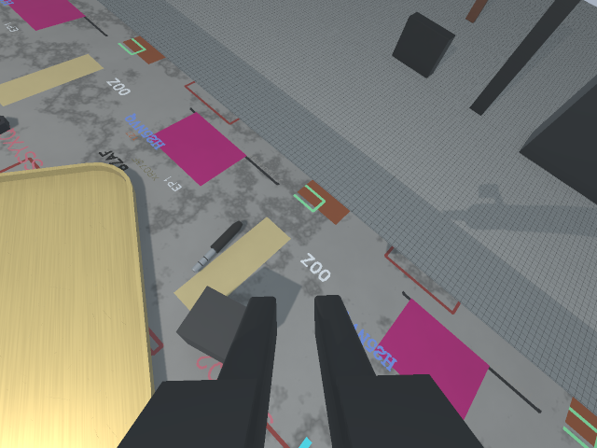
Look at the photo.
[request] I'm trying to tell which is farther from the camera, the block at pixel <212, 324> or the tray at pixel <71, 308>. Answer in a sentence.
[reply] Of the two, the block at pixel <212, 324> and the tray at pixel <71, 308>, the farther is the tray.
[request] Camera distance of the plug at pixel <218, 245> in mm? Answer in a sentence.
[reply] The distance between the camera and the plug at pixel <218, 245> comes out to 321 millimetres.
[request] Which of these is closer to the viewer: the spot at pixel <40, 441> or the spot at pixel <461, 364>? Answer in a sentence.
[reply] In this photo, of the spot at pixel <40, 441> and the spot at pixel <461, 364>, the one closer to the camera is the spot at pixel <40, 441>.
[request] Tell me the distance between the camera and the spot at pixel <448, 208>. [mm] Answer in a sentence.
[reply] The z-distance from the camera to the spot at pixel <448, 208> is 1392 millimetres.
